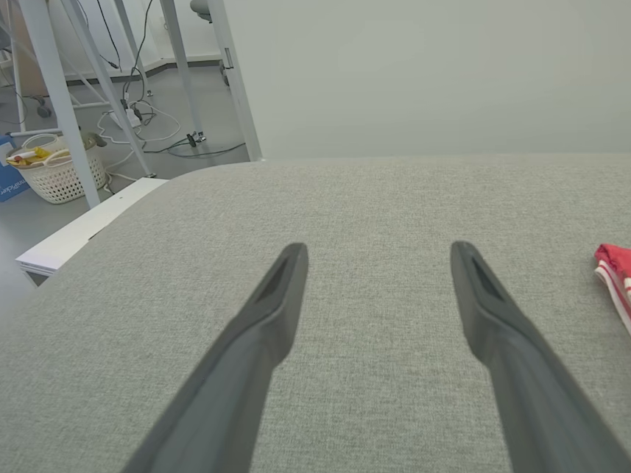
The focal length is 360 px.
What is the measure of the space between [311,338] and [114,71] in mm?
2801

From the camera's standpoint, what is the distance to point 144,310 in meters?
0.286

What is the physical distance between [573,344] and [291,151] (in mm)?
647

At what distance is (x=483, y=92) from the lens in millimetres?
572

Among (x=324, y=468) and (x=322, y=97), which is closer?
(x=324, y=468)

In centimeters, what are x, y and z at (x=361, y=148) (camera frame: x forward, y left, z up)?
(70.5, -9.4, 17.6)

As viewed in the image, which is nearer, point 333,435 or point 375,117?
point 333,435

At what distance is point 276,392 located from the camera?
0.210 meters

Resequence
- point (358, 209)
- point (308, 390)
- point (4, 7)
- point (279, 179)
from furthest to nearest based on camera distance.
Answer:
point (4, 7)
point (279, 179)
point (358, 209)
point (308, 390)

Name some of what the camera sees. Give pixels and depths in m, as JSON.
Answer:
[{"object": "white basket", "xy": [60, 176], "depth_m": 1.309}]

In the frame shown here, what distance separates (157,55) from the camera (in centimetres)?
287.0

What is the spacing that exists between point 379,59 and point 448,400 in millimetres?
566

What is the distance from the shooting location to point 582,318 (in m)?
0.200

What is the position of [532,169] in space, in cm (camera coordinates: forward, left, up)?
(35.6, -23.4, 7.3)

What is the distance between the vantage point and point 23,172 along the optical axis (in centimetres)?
131.8

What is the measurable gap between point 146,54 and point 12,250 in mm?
2125

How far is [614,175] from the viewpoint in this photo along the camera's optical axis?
32.3cm

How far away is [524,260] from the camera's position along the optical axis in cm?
24.5
